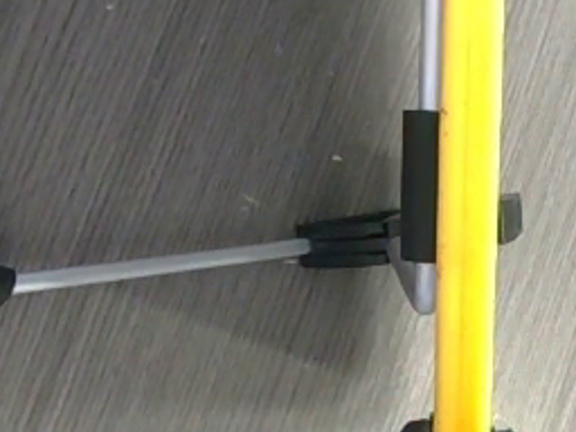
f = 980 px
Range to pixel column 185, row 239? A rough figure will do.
I'd estimate 28 cm.
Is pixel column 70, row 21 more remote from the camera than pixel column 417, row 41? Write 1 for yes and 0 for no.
0
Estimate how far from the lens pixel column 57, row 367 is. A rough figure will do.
I'd say 26 cm.
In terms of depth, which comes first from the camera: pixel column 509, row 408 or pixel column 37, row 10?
Pixel column 37, row 10 is closer.
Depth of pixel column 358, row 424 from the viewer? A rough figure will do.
Roughly 31 cm.
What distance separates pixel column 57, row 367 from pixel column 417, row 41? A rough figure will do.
roughly 15 cm
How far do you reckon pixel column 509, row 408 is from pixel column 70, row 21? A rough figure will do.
Around 20 cm.
